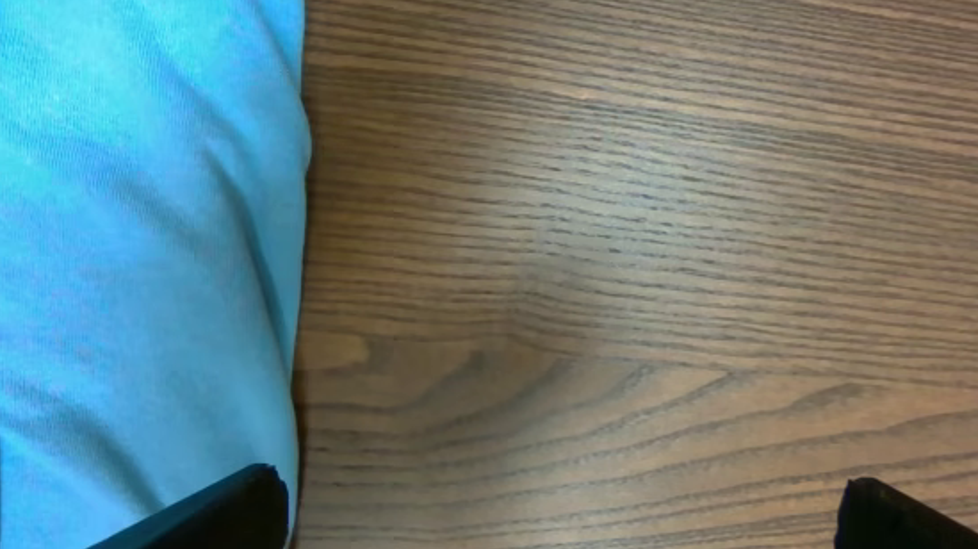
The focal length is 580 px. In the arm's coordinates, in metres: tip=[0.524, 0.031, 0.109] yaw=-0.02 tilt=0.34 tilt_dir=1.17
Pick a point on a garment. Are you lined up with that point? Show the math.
Garment: pixel (155, 147)
Going straight down, the gripper lands at: (522, 343)
Error right in the image ≈ -0.108 m
Error up in the image ≈ 0.065 m
Image right, in the arm's axes = (cos(yaw), sin(yaw)) = (cos(-0.02), sin(-0.02)) = (1.000, -0.020)
Image up, in the arm's axes = (-sin(yaw), cos(yaw)) = (0.020, 1.000)
Move = error right × image right + error up × image up = -0.108 × (1.000, -0.020) + 0.065 × (0.020, 1.000) = (-0.107, 0.067) m
Goal = tip + move = (0.524, 0.031) + (-0.107, 0.067) = (0.417, 0.098) m
Length of the move = √((-0.107)² + 0.067²) = 0.126 m
Lined up (within 0.02 m)? 0.126 ≥ 0.02, so no
